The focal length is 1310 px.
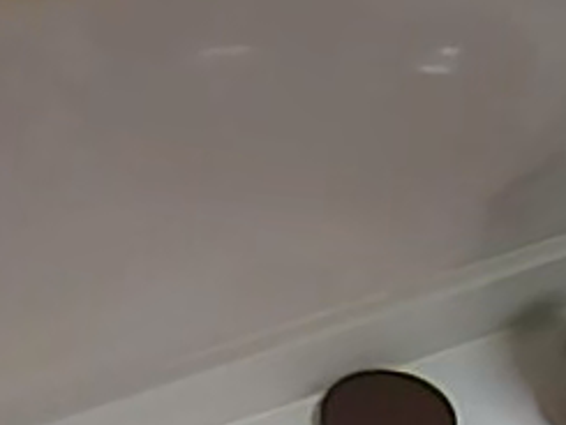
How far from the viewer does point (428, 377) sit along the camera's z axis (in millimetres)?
830

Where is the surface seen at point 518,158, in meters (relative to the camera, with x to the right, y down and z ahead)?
(0.155, -0.035, 0.872)

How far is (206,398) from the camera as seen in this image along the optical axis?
2.600 ft

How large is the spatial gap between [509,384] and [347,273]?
0.126m

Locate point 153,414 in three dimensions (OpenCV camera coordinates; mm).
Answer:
(-78, 122, 781)

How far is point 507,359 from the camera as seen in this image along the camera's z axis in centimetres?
85.6

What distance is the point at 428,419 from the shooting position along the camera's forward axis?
2.610 ft

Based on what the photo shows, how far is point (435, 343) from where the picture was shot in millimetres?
815

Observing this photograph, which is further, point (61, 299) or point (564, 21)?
point (564, 21)

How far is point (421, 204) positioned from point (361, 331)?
10.2 cm

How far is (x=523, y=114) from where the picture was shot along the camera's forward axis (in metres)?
0.901

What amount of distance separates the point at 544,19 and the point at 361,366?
0.281m

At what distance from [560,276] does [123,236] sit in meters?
0.287

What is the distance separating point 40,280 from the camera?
78.5 cm

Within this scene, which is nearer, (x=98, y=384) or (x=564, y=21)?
(x=98, y=384)

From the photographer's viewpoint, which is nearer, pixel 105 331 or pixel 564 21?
pixel 105 331

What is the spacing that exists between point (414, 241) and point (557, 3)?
20.4 cm

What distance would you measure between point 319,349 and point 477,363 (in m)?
0.110

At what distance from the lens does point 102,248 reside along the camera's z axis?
2.692 ft

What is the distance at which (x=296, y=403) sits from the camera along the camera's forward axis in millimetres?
802

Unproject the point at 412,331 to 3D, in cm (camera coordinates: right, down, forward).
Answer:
(8.1, 7.4, 81.4)
